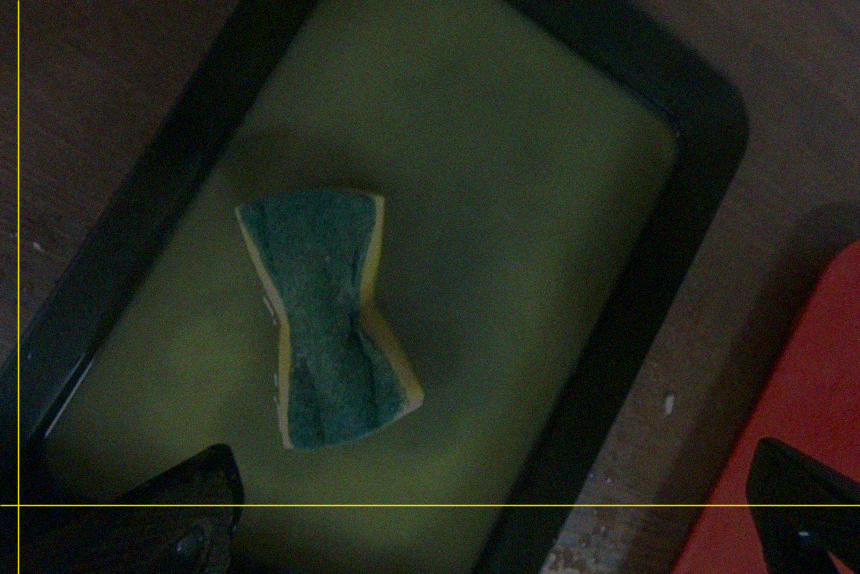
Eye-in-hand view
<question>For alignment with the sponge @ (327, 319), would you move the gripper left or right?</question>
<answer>left</answer>
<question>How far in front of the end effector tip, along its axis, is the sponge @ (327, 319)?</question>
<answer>0.088 meters</answer>
